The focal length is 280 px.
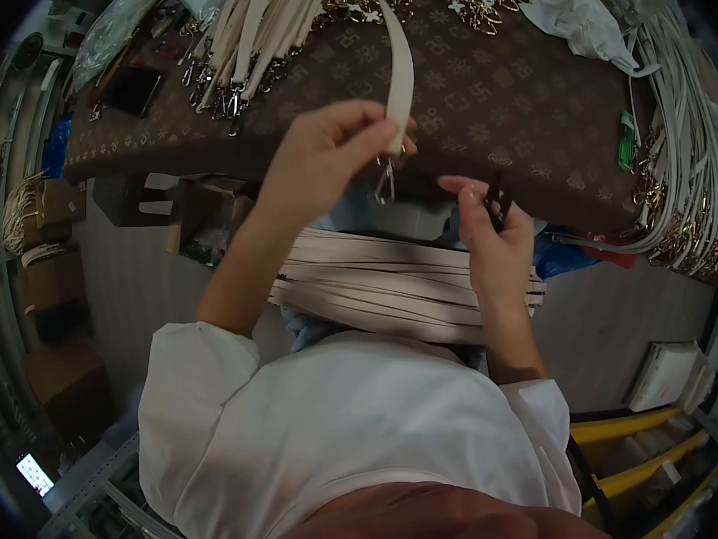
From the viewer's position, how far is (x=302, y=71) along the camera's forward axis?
0.23 meters

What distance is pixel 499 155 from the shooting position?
219 millimetres

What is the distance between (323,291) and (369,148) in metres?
0.25

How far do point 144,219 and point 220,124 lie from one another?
79.4cm

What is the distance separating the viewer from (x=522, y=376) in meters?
0.25

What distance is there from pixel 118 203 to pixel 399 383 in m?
0.90

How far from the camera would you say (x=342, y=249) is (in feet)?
1.34

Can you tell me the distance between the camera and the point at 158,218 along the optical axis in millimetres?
827

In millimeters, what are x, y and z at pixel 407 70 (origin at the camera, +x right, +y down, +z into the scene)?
(34, -143, 157)

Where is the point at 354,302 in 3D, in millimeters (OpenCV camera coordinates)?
(-6, 44, 370)

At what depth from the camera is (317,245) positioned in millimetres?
418

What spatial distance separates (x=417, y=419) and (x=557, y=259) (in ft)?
3.15

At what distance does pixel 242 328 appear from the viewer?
283mm

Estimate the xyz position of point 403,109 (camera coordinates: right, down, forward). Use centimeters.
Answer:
(3.1, -11.2, 16.7)

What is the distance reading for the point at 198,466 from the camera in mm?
133

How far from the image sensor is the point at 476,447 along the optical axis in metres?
0.18

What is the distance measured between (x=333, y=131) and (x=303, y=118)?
0.02 metres
